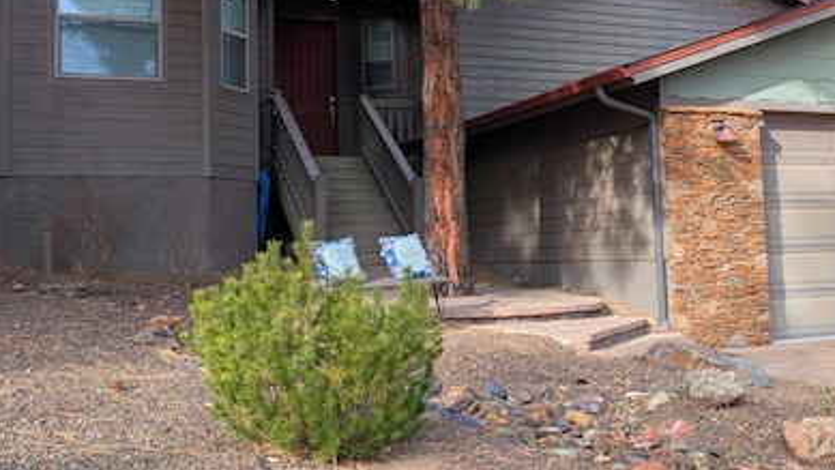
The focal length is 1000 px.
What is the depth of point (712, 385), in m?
5.637
